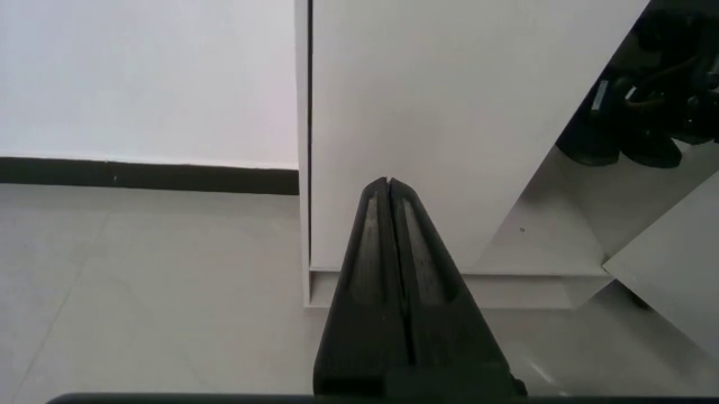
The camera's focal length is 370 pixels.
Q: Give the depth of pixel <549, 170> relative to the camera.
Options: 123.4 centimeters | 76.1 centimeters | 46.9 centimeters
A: 46.9 centimeters
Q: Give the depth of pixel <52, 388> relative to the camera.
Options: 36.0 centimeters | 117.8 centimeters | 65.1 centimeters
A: 36.0 centimeters
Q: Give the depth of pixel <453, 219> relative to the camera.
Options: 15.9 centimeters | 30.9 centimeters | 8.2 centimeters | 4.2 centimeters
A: 30.9 centimeters
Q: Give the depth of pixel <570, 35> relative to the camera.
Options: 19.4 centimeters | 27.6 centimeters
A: 19.4 centimeters
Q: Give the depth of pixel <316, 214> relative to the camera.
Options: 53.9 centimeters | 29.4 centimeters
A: 29.4 centimeters
